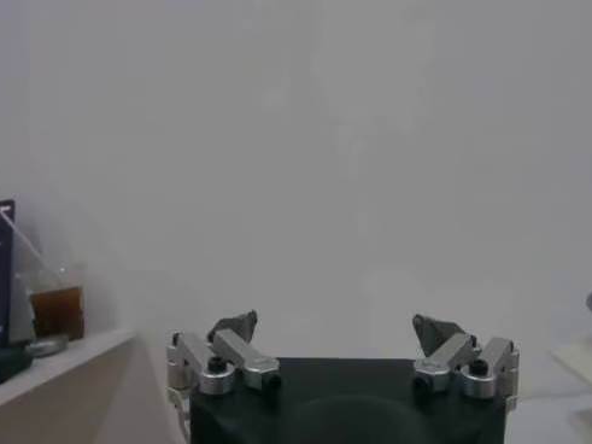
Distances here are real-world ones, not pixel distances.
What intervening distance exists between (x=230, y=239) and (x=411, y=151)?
34.0 cm

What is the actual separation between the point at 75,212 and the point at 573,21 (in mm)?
913

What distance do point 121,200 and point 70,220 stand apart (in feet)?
0.34

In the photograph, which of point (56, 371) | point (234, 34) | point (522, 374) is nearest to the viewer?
point (56, 371)

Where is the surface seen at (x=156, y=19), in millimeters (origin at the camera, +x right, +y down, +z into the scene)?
(-247, -358, 723)

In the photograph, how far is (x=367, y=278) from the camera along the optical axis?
2.157 ft

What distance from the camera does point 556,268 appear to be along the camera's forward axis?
614mm

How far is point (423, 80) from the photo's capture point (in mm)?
653

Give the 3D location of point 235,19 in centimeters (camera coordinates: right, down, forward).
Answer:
(-10.3, -35.0, 70.2)

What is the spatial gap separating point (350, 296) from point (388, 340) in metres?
0.10

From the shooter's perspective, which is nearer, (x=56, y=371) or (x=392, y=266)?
(x=56, y=371)

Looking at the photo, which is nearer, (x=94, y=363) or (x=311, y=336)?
(x=311, y=336)

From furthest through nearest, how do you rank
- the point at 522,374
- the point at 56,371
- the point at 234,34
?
the point at 234,34
the point at 522,374
the point at 56,371

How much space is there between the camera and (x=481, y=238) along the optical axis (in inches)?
24.88

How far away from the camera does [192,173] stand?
2.321ft

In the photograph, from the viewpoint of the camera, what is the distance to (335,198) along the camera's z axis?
0.67m

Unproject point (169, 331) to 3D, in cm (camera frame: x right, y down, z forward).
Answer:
(-22.1, 19.2, 70.8)

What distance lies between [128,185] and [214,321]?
28.5cm

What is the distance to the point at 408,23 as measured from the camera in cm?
65.9

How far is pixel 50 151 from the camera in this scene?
2.466 feet

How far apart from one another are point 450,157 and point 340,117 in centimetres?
19.4

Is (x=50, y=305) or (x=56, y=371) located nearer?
(x=56, y=371)

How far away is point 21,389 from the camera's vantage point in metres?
0.47
